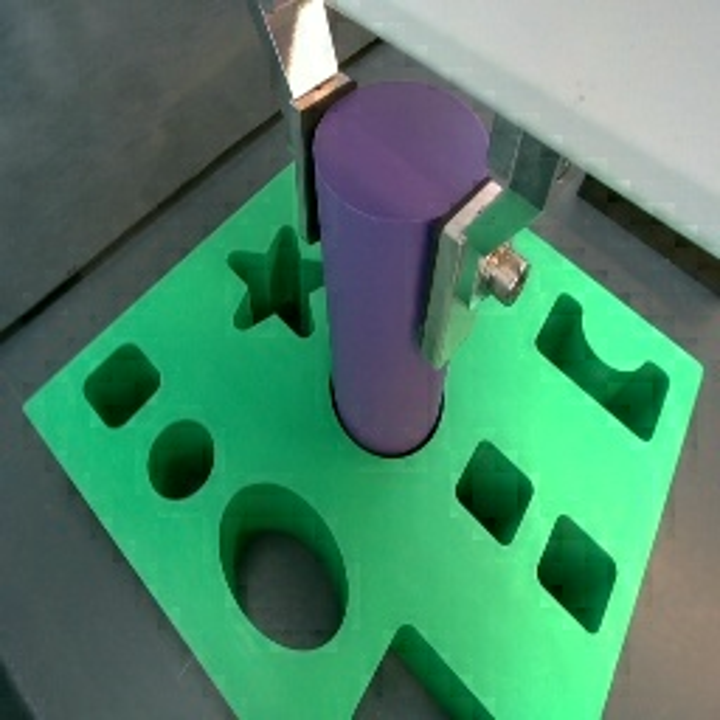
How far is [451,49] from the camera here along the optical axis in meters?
0.073

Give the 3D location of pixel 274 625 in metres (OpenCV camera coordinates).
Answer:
(-0.036, 0.091, 0.202)

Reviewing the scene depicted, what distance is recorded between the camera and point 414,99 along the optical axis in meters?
0.133

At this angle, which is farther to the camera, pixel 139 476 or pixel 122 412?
pixel 122 412

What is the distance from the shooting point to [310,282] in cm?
23.7

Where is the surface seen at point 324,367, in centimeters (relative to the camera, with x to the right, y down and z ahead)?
(-1.2, 0.1, 20.4)

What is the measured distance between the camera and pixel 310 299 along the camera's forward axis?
0.717 feet

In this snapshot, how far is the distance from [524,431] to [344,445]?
0.082 m

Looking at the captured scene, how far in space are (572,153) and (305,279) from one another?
0.179m

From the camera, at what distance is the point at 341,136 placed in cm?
12.5

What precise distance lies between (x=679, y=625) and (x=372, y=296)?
0.215 m

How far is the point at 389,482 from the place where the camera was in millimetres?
184

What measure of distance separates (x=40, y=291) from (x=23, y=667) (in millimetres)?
155

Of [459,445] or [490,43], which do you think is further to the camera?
[459,445]

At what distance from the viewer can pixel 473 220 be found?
4.20 inches

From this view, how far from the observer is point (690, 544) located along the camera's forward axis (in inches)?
9.36

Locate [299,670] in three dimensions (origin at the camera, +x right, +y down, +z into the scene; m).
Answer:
(-0.018, 0.080, 0.152)

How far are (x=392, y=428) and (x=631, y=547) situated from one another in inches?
4.23

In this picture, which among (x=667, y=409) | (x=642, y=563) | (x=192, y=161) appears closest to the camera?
(x=642, y=563)

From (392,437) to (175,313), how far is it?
0.112 m

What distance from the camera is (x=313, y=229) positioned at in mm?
149

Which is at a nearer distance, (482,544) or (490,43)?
(490,43)

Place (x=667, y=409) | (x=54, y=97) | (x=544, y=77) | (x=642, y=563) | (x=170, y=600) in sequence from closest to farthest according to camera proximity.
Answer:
(x=544, y=77), (x=170, y=600), (x=642, y=563), (x=667, y=409), (x=54, y=97)
